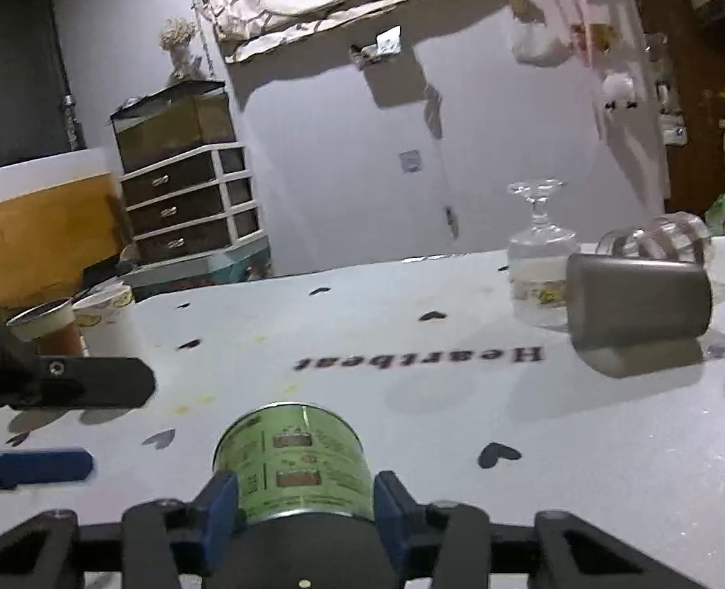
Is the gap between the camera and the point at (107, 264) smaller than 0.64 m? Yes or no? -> no
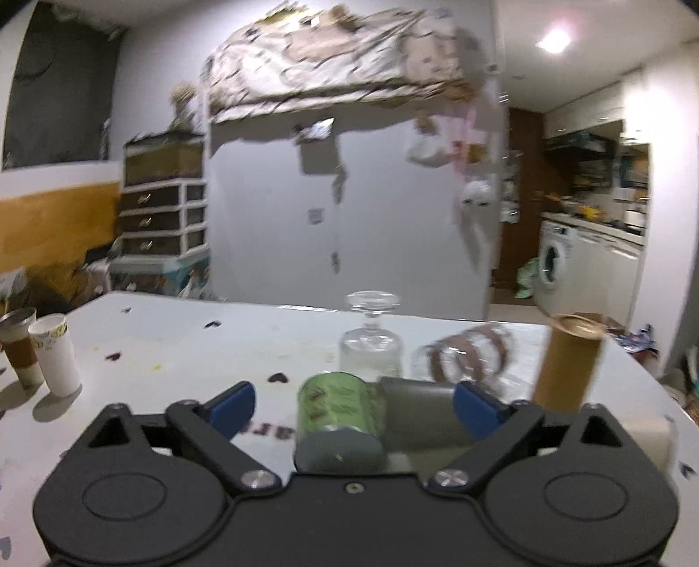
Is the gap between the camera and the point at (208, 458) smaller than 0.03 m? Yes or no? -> no
